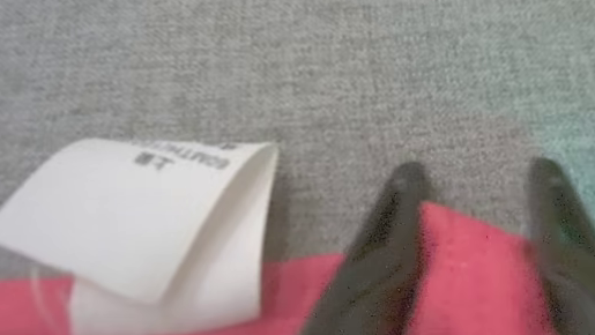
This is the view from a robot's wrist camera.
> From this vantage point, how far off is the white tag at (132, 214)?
9.3cm from the camera.
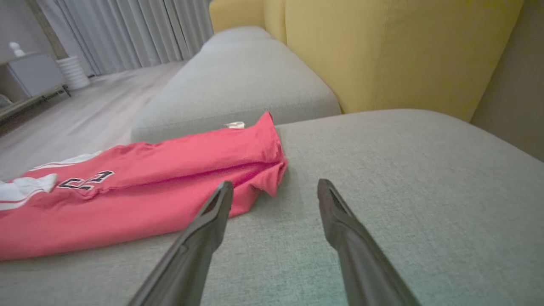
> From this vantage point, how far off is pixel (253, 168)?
20.9cm from the camera.
